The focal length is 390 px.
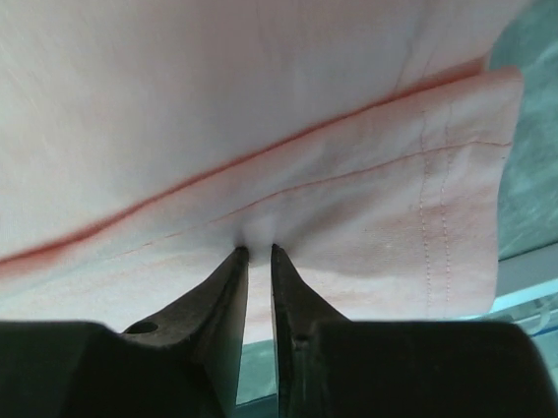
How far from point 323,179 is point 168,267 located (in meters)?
0.07

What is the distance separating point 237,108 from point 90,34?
0.04 meters

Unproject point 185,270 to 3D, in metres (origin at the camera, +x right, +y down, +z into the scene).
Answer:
(-0.037, 0.025, 0.154)

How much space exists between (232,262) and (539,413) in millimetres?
104

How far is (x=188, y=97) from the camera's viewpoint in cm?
9.1

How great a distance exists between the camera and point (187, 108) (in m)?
0.09

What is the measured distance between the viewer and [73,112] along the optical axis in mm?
87

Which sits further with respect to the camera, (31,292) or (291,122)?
(31,292)

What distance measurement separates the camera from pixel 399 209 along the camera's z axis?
146 millimetres

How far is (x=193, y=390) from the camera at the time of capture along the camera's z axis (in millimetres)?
59

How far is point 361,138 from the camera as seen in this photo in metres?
0.12

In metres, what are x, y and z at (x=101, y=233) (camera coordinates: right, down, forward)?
(-0.059, 0.008, 0.126)

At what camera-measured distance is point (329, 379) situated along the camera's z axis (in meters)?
0.03

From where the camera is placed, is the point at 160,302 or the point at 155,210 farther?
the point at 160,302

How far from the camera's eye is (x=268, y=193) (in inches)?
4.98

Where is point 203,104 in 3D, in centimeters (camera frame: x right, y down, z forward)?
(-1.9, -2.5, 9.4)

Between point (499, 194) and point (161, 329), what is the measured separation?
0.488 ft

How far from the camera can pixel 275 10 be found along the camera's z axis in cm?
8.0

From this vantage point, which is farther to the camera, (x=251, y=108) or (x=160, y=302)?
(x=160, y=302)

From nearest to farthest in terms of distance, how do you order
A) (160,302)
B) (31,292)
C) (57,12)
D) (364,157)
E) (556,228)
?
1. (57,12)
2. (364,157)
3. (31,292)
4. (160,302)
5. (556,228)

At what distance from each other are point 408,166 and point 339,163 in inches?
0.99

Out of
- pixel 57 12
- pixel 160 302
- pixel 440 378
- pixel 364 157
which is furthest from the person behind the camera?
pixel 160 302

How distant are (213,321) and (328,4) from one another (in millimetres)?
71
